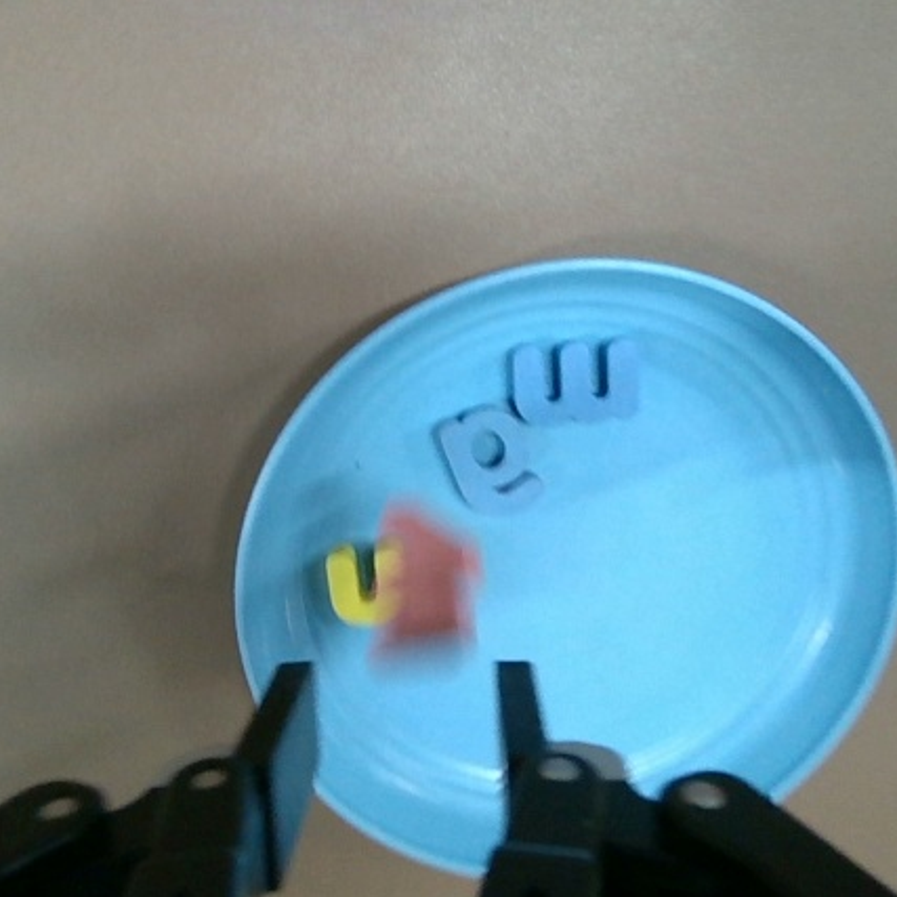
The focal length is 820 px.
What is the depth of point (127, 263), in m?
0.224
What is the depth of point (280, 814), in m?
0.127
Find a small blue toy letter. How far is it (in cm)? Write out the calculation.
Location: (484, 444)
Edge pixels: (473, 410), (507, 512)
Apparent size = sqrt((507 - 473)^2 + (512 - 410)^2) = 108 px
Actual size: about 3.2 cm
Distance = focal length * actual size / apparent size = 820 * 3.2 / 108 = 24.3 cm
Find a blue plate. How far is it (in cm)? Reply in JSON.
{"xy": [698, 568], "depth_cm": 25.6}
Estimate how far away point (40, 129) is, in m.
0.214
